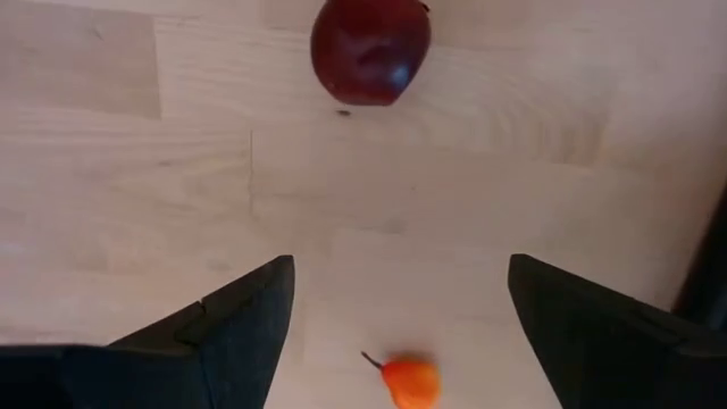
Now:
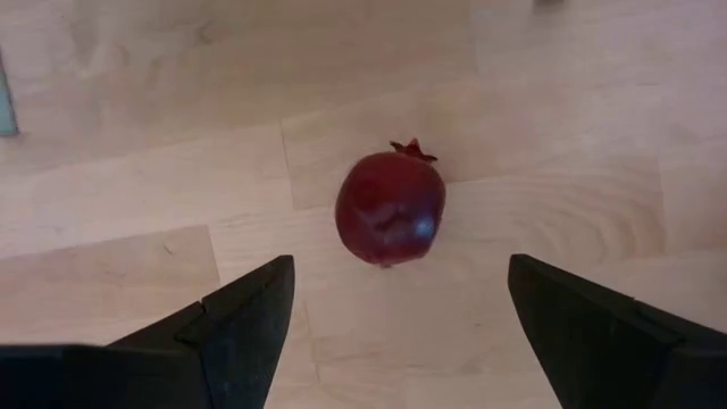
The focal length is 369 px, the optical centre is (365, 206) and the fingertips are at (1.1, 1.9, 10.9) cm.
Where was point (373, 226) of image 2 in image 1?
[352, 54]
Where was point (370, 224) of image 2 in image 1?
[350, 51]
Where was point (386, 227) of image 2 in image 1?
[364, 61]
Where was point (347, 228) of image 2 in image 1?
[323, 53]
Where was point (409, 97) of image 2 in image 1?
out of view
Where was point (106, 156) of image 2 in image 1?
out of view
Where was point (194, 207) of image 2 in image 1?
out of view
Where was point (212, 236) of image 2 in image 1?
[157, 34]
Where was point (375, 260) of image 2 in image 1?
[343, 95]
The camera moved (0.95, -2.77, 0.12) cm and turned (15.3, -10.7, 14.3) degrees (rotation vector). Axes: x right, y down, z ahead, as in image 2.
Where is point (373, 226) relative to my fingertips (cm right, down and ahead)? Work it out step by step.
In image 1: (352, 54)
Lens distortion: small
With the camera's turn undone = (352, 54) rotated by (-15.3, 10.7, -14.3) degrees = (396, 158)
Shift in y = 158 - 226 = -68 px
Pixels from centre = 158 - 206 = -48 px
Depth = (focal length × move down - pixels from centre × move ahead) / shift = (369 × (-2.77) - (-48) × 0.12) / (-68) = (-1022.13 - (-5.76)) / (-68) = -1016.37 / (-68) = 14.9 cm
Right of the camera = (x - centre x) × depth / focal length = (373 - 365) × 14.9 / 369 = 0.3 cm
Down from the camera = (y - centre y) × depth / focal length = (226 - 206) × 14.9 / 369 = 0.8 cm
Offset = (right, down, depth) - fingertips = (0.3, 0.8, 14.9) - (1.1, 1.9, 10.9) = (-0.8, -1.1, 4.0) cm
Between the fingers? no
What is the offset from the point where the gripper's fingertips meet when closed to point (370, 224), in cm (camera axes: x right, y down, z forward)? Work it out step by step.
In image 1: (350, 51)
Lens distortion: small
With the camera's turn undone = (350, 51) rotated by (-15.3, 10.7, -14.3) degrees = (394, 156)
Shift in y = 156 - 224 = -68 px
Pixels from centre = 156 - 206 = -50 px
Depth = (focal length × move down - pixels from centre × move ahead) / shift = (369 × (-2.77) - (-50) × 0.12) / (-68) = (-1022.13 - (-6)) / (-68) = -1016.13 / (-68) = 14.9 cm
Right of the camera = (x - centre x) × depth / focal length = (370 - 365) × 14.9 / 369 = 0.2 cm
Down from the camera = (y - centre y) × depth / focal length = (224 - 206) × 14.9 / 369 = 0.7 cm
Offset = (right, down, depth) - fingertips = (0.2, 0.7, 14.9) - (1.1, 1.9, 10.9) = (-0.9, -1.2, 4.0) cm
Between the fingers? no
